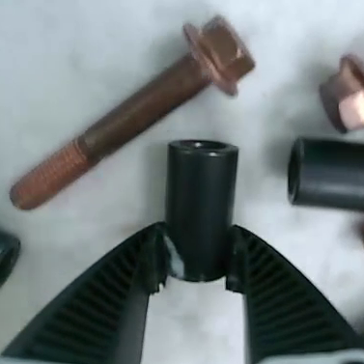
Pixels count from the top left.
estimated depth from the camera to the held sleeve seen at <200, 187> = 3.9 in
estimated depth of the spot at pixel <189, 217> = 4.0 in
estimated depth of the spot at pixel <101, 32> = 4.1 in
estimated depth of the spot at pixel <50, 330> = 3.5 in
